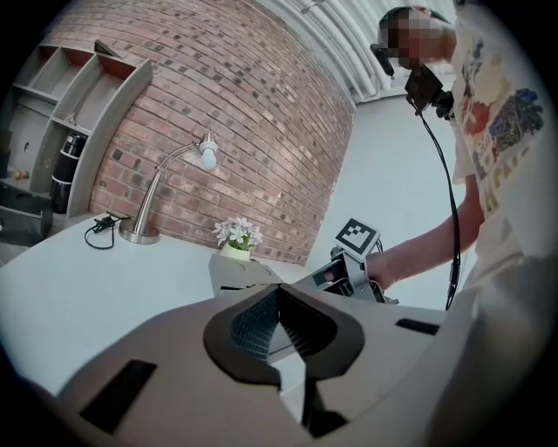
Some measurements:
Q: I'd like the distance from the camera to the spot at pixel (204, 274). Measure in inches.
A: Approximately 14.2 in.
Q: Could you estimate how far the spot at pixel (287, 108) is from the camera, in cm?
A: 67.4 cm from the camera.
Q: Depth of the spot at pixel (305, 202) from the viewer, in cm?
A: About 93.4 cm from the camera.
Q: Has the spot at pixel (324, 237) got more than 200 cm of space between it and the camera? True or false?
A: false
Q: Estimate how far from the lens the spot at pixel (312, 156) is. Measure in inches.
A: Maybe 34.7 in.
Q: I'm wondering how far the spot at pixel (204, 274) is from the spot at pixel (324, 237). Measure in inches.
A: They're about 37.1 in apart.
